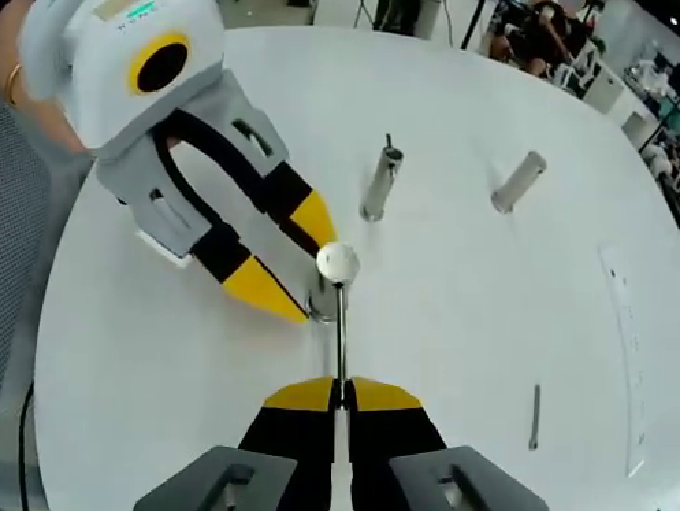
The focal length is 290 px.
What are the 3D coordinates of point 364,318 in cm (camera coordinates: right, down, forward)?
(1.6, 4.0, 18.1)

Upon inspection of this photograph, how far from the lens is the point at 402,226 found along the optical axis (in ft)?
0.709

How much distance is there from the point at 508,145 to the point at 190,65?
34.0 cm

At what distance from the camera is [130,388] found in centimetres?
13.7

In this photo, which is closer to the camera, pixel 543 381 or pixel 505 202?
pixel 543 381

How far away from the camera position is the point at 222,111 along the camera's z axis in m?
0.124

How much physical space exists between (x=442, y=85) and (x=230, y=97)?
32.6 centimetres

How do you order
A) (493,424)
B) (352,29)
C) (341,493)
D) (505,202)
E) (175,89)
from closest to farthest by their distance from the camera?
(175,89) < (341,493) < (493,424) < (505,202) < (352,29)

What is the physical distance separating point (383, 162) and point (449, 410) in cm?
16.2

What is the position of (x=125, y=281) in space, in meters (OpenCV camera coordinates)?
(-0.155, 0.020, 0.167)

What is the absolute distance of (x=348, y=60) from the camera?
0.329 meters

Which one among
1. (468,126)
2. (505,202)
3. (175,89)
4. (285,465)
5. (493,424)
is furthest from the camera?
(468,126)

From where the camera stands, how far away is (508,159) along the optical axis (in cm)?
27.8

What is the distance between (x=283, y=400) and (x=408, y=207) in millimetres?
179

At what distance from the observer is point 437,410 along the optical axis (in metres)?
0.159

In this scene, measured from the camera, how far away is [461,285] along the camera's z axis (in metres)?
0.200

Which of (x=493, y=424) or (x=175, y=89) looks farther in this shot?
(x=493, y=424)

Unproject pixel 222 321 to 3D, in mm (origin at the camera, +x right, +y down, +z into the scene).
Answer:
(-74, 42, 168)

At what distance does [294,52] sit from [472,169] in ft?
0.935

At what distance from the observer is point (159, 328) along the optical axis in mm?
159

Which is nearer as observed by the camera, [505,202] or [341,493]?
[341,493]

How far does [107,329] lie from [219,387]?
0.095 m

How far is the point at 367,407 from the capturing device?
8.3cm
